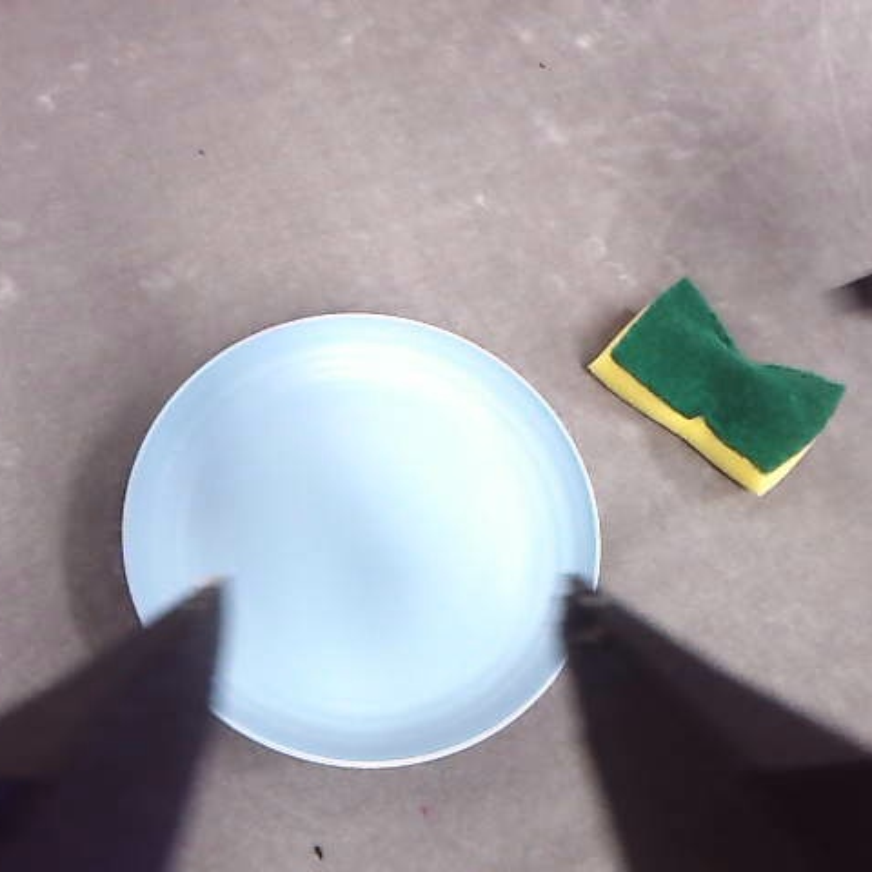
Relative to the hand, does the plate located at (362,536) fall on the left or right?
Left, judging by the image.
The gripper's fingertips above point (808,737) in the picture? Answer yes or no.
Yes.
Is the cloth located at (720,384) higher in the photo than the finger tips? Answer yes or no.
Yes.
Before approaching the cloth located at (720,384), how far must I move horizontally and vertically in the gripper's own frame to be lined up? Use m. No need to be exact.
It's 0.16m to the right and 0.04m down.
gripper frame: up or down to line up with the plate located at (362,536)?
Move the gripper down.
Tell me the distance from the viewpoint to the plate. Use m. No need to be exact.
Around 0.37m.
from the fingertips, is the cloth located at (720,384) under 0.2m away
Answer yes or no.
No.
